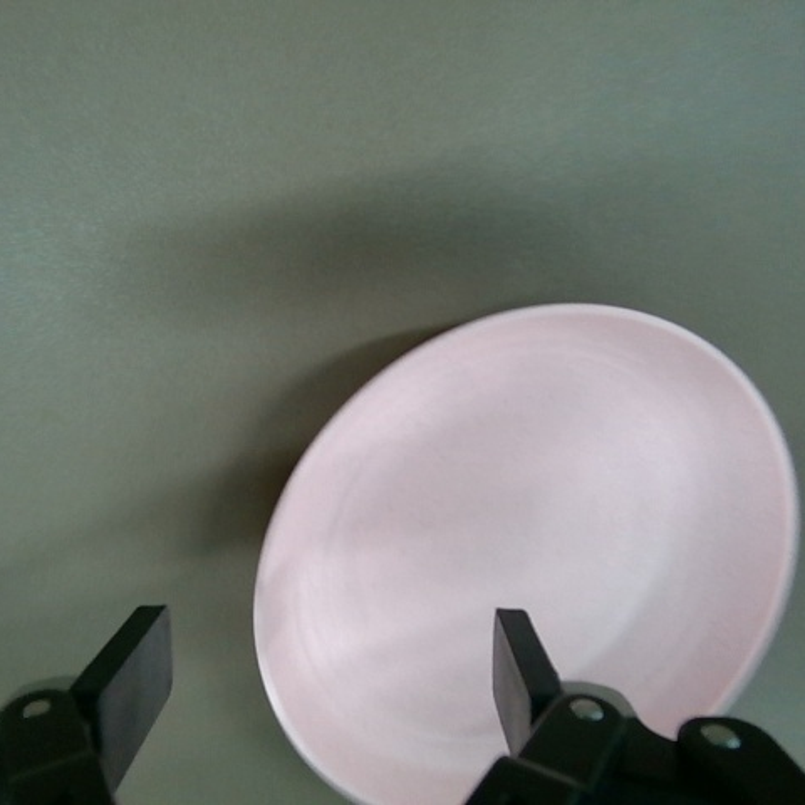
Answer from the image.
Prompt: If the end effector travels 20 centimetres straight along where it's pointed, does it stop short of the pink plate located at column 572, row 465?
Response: no

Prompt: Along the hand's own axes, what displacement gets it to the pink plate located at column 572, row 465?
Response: 8.5 centimetres to the right; 3.5 centimetres up; 8.1 centimetres forward

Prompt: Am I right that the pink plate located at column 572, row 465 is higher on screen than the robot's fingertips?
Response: yes

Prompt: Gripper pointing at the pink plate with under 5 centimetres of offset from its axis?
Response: no

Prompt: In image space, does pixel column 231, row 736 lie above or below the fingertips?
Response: below

